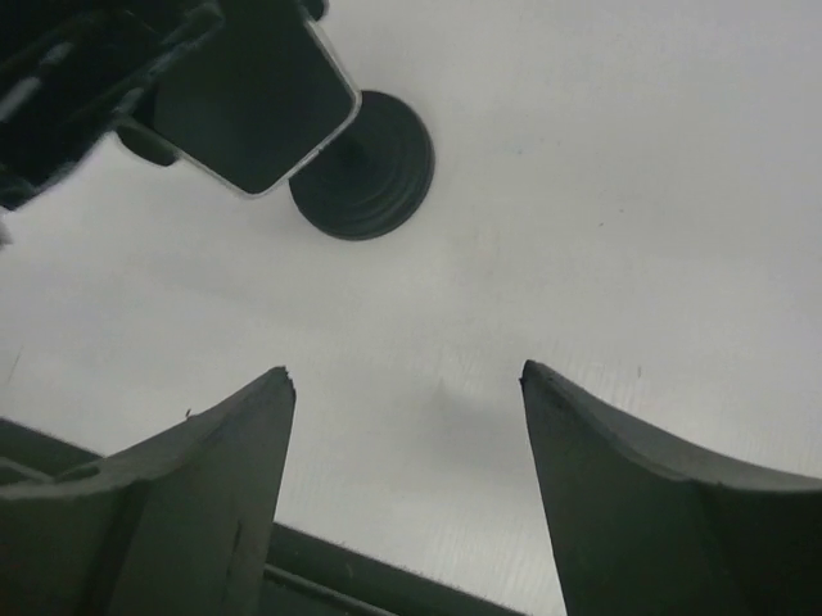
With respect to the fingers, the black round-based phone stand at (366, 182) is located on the left.
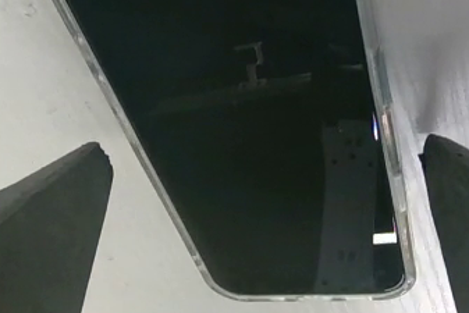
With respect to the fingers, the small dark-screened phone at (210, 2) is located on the left.
